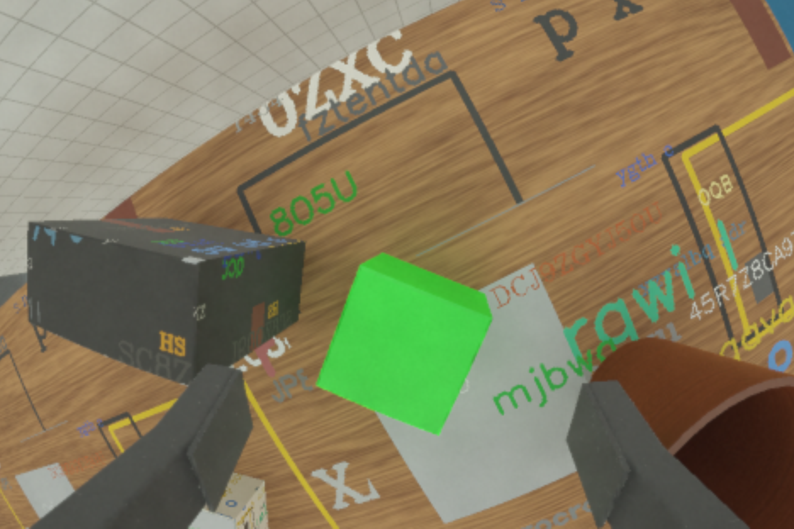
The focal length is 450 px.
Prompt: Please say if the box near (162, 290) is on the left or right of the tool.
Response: Going by the photo, left.

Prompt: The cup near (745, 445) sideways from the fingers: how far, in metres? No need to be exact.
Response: About 0.15 metres to the right, I think.

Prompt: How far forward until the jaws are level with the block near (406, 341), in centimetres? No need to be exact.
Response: 5 centimetres along the approach axis.

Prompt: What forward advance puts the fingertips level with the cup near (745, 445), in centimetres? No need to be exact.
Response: 2 centimetres in the pointing direction.

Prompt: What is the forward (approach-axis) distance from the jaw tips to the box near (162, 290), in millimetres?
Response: Looks like 14 millimetres.

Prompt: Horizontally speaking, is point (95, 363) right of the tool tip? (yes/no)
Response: no

